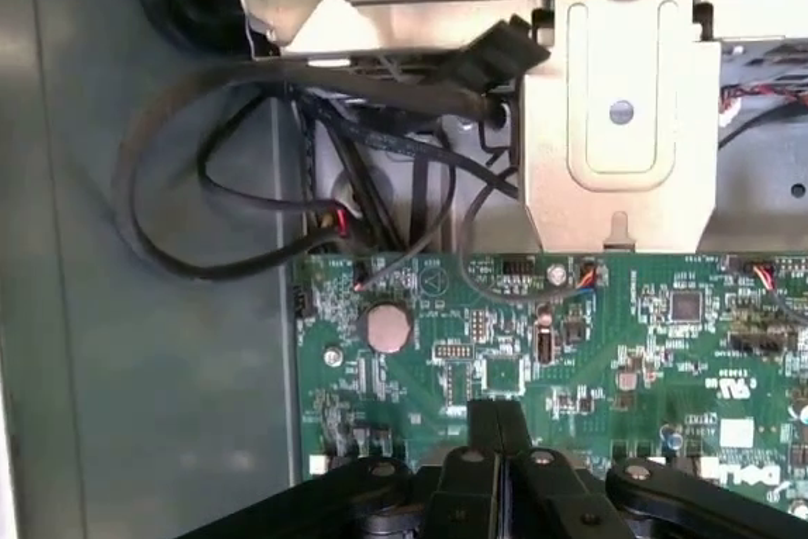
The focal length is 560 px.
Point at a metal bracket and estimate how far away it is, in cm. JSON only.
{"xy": [621, 103], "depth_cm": 13.7}
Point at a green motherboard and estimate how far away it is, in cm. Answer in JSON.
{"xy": [670, 360], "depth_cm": 22.5}
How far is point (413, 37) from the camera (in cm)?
14.4
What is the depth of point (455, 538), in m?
0.079
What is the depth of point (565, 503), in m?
0.089
